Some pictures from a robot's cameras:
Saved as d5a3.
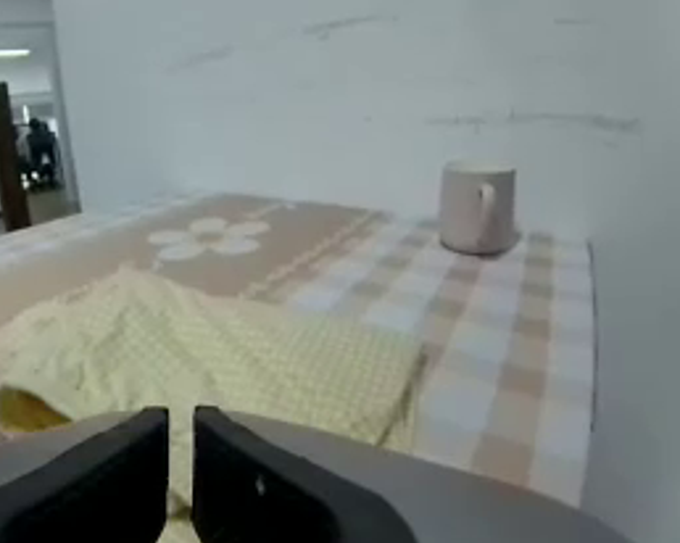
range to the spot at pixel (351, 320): 0.34 metres
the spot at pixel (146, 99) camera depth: 0.81 metres
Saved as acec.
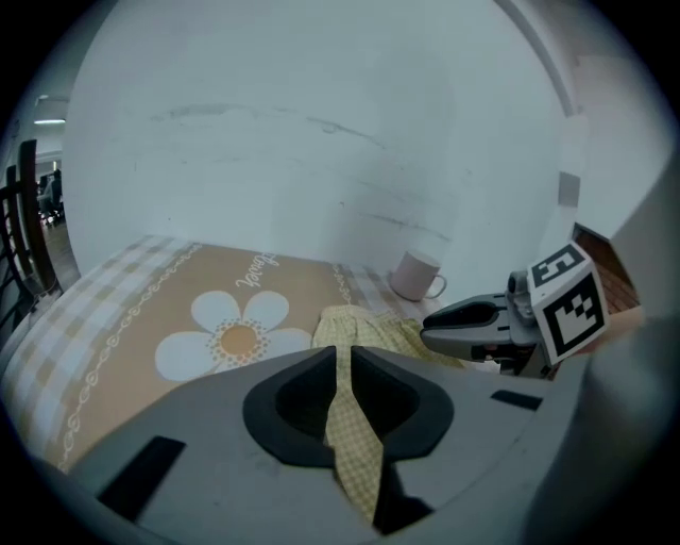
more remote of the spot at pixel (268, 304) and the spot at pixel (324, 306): The spot at pixel (324, 306)
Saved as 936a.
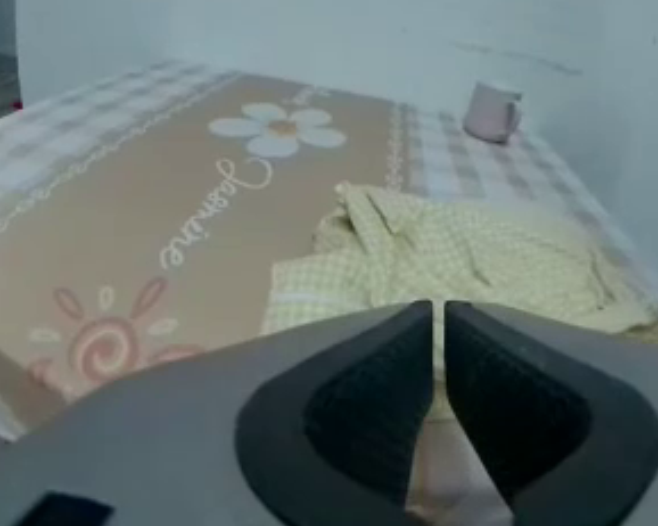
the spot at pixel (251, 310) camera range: 0.23 metres
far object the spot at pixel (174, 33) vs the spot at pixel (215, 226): The spot at pixel (174, 33)
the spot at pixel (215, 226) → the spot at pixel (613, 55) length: 0.72 metres
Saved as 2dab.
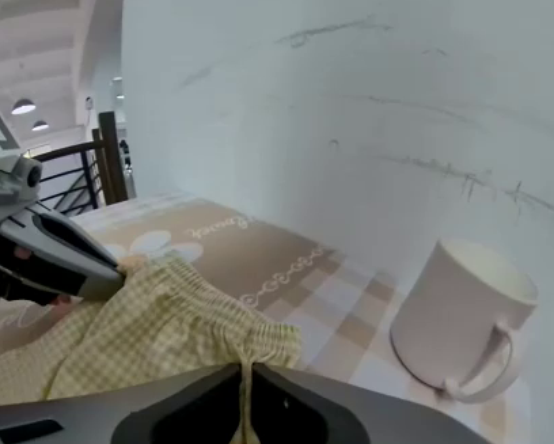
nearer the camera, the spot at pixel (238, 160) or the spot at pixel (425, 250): The spot at pixel (425, 250)
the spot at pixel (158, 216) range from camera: 0.37 metres
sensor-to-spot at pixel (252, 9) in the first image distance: 0.60 metres
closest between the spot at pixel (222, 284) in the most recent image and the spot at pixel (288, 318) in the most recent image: The spot at pixel (288, 318) in the most recent image
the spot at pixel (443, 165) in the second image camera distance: 0.32 metres
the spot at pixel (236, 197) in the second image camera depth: 0.27 metres
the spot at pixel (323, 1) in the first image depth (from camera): 0.55 metres
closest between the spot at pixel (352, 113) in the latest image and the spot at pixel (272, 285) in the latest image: The spot at pixel (272, 285) in the latest image
